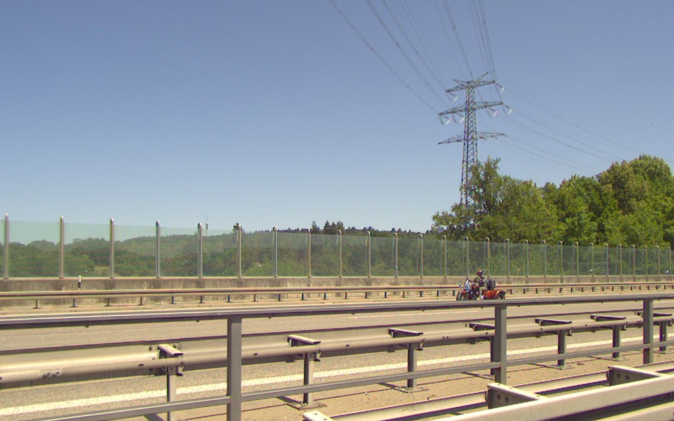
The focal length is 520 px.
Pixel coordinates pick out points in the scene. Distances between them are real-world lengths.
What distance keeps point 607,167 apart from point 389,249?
172 feet

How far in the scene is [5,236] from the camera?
19656 mm

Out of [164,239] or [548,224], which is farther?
[548,224]

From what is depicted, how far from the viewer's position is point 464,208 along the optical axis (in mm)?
67380

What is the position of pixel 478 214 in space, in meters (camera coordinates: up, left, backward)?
(-0.69, -18.34, -69.22)

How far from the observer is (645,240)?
54271 mm

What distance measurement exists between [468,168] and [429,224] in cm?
902

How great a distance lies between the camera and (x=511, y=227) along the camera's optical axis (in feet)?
216

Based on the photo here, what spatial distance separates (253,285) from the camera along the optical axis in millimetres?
24097

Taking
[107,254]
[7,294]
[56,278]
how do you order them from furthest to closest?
[107,254]
[56,278]
[7,294]

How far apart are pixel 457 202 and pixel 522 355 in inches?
2446

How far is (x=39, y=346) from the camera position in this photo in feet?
30.6

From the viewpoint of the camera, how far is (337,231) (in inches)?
1130

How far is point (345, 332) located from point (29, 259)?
19136 mm

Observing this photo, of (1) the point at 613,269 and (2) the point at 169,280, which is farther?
(1) the point at 613,269

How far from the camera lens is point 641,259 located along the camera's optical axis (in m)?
46.6

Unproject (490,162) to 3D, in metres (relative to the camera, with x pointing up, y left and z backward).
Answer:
(5.87, -19.86, -69.83)

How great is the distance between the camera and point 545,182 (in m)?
81.9

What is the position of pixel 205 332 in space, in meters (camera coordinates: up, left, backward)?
(-2.62, 2.94, -11.19)

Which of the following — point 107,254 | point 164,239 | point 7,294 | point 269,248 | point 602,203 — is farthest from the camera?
point 602,203

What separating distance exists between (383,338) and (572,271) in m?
39.7

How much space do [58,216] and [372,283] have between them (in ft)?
51.5

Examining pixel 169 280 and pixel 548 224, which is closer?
pixel 169 280
